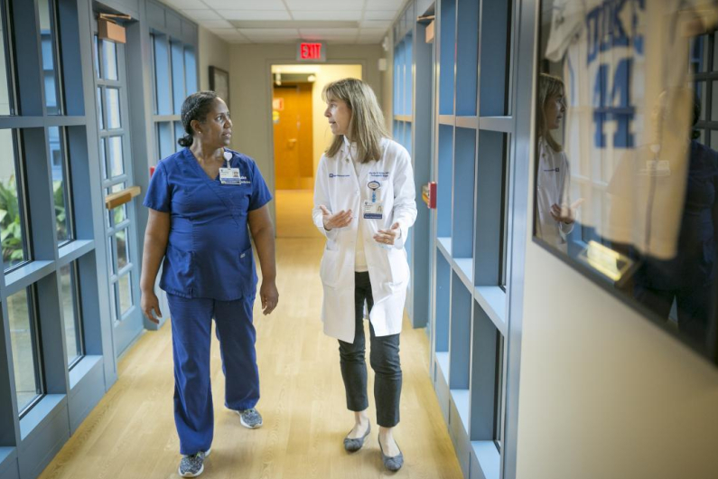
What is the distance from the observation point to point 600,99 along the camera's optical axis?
125cm

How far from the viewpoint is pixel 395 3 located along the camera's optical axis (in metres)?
5.26

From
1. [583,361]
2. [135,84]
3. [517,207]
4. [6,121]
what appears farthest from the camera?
[135,84]

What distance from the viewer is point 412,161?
475 cm

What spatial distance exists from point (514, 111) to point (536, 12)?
33cm

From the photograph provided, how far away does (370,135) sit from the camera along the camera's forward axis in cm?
272

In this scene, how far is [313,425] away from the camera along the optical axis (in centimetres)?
338

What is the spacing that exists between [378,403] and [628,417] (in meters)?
1.84

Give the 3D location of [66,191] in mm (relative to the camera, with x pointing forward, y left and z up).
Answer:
(3591, 1530, 253)

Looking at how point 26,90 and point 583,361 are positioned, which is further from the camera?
point 26,90

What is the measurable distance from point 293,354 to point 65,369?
1519 mm

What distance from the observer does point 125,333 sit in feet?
14.7

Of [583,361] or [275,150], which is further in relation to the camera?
[275,150]

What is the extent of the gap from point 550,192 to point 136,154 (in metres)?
3.68

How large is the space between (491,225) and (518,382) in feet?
2.68

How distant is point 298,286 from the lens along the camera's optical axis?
20.3ft

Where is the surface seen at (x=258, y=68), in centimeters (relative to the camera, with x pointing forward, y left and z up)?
(840, 123, 209)

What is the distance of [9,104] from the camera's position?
3.00 m

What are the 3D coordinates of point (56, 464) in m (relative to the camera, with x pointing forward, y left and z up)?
(2.98, 1.31, -0.98)

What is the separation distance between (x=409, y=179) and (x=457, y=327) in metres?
0.76

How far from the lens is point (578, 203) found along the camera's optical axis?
1.39 metres

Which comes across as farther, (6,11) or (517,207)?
(6,11)

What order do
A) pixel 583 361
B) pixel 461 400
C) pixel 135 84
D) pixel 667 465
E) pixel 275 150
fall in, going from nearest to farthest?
pixel 667 465 → pixel 583 361 → pixel 461 400 → pixel 135 84 → pixel 275 150
